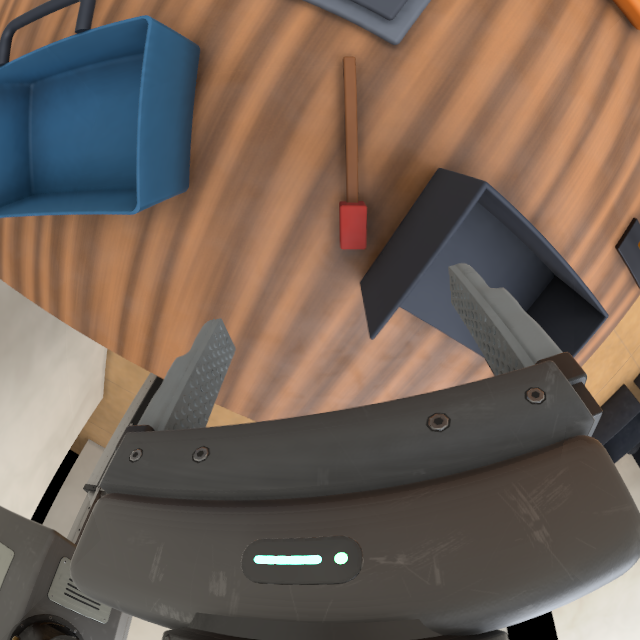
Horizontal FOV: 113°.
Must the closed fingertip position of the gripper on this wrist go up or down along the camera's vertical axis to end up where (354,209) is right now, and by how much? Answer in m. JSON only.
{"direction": "up", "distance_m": 0.084}

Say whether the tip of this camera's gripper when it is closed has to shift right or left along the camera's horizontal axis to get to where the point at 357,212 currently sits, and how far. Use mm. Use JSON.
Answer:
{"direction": "right", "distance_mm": 23}

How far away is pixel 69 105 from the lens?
206 millimetres

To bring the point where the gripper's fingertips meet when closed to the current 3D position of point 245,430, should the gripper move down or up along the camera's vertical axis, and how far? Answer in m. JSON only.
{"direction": "down", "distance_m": 0.029}

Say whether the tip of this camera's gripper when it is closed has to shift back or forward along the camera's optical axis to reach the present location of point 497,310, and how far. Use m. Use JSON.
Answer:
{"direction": "back", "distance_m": 0.053}

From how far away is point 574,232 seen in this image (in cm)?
26.4

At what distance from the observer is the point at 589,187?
9.32 inches

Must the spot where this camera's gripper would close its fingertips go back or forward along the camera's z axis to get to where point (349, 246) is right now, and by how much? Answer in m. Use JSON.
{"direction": "forward", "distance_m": 0.112}

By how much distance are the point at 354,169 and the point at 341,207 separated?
35 mm

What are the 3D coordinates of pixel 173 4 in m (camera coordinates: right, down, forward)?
(-0.130, -0.280, 0.167)

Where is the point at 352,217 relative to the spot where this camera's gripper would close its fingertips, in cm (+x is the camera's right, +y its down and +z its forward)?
(1.9, -7.8, 9.9)

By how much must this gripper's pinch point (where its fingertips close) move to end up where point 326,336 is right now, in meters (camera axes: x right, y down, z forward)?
(0.000, 0.022, 0.188)

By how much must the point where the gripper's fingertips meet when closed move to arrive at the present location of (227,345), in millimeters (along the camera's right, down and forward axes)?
(-53, 18, 4)

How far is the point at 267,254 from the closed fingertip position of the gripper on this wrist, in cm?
16.4

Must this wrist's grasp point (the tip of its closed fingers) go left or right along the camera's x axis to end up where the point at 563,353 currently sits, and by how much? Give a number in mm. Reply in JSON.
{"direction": "right", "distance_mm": 60}

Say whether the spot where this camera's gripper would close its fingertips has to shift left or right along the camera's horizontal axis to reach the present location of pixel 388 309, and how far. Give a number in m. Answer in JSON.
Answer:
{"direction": "right", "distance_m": 0.039}

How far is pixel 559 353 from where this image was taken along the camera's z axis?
2.91 inches

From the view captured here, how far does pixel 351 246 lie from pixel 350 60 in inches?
6.19

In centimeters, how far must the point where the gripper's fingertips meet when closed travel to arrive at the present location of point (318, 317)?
17.7
